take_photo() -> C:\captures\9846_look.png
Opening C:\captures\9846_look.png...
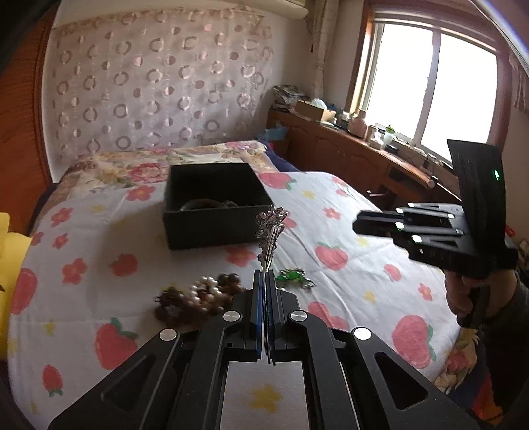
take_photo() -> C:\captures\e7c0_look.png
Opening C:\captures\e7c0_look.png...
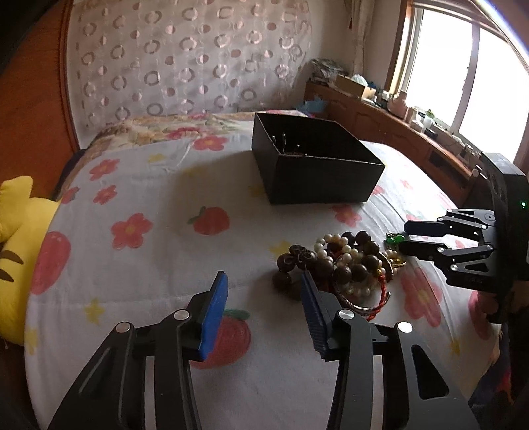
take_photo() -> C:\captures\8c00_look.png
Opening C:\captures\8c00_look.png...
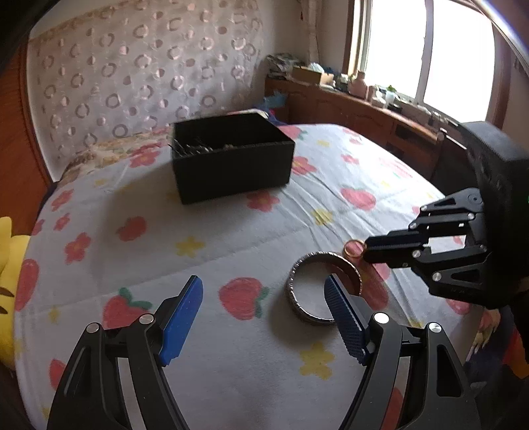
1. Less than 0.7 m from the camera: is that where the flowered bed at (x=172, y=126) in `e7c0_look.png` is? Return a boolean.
false
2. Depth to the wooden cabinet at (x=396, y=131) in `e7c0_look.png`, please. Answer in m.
Judging by eye, the wooden cabinet at (x=396, y=131) in `e7c0_look.png` is 1.113 m from the camera.
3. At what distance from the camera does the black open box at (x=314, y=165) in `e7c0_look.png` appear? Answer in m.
The range from the camera to the black open box at (x=314, y=165) in `e7c0_look.png` is 0.175 m.
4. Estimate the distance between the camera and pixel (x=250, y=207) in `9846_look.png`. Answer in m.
The range from the camera to pixel (x=250, y=207) in `9846_look.png` is 0.224 m.
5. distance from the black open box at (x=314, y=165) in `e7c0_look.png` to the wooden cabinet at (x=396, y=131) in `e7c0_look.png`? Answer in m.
Between the black open box at (x=314, y=165) in `e7c0_look.png` and the wooden cabinet at (x=396, y=131) in `e7c0_look.png`, the distance is 1.435 m.
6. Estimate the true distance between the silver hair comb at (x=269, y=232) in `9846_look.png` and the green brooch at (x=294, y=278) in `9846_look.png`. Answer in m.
The direct distance between the silver hair comb at (x=269, y=232) in `9846_look.png` and the green brooch at (x=294, y=278) in `9846_look.png` works out to 0.112 m.
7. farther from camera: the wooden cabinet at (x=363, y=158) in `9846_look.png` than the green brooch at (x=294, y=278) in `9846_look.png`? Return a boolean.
true
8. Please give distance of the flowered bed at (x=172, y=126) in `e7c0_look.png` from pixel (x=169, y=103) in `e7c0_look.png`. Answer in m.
Measured in 3D, the distance from the flowered bed at (x=172, y=126) in `e7c0_look.png` to pixel (x=169, y=103) in `e7c0_look.png` is 0.862 m.
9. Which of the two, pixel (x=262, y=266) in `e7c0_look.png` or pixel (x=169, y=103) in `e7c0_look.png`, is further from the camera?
Seen from the camera, of pixel (x=262, y=266) in `e7c0_look.png` and pixel (x=169, y=103) in `e7c0_look.png` the further one is pixel (x=169, y=103) in `e7c0_look.png`.
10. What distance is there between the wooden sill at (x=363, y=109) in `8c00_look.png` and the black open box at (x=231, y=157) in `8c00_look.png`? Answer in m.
distance from the wooden sill at (x=363, y=109) in `8c00_look.png` to the black open box at (x=231, y=157) in `8c00_look.png` is roughly 1.398 m
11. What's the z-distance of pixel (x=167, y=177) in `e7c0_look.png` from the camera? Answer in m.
Pixel (x=167, y=177) in `e7c0_look.png` has a depth from the camera of 0.217 m.
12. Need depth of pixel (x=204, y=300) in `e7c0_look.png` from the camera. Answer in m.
Relative to the camera, pixel (x=204, y=300) in `e7c0_look.png` sits at a depth of 0.087 m.
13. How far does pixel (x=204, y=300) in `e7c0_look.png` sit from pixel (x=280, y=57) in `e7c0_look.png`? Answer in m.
The real-world distance between pixel (x=280, y=57) in `e7c0_look.png` and pixel (x=204, y=300) in `e7c0_look.png` is approximately 2.209 m.
